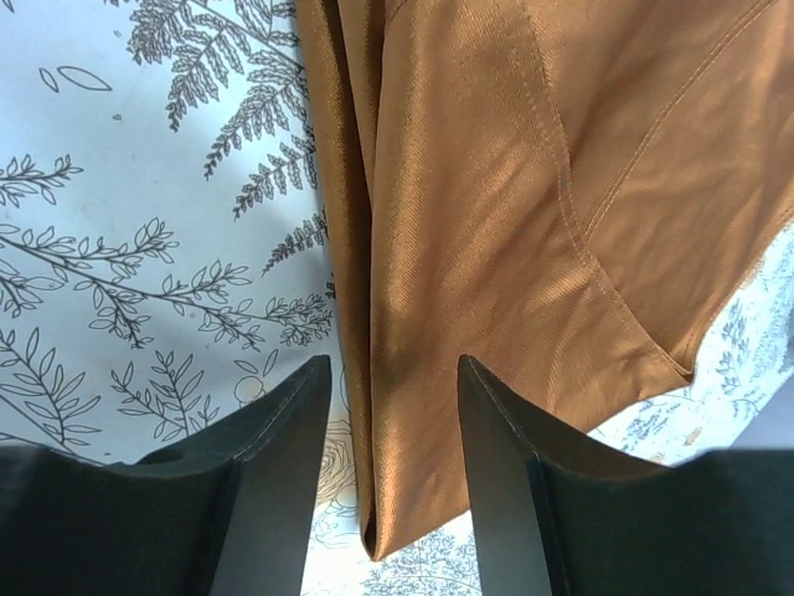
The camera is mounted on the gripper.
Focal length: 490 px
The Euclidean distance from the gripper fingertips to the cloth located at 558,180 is 0.08 m.
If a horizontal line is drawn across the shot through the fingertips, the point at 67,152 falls above it.
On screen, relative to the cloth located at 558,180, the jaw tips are lower.
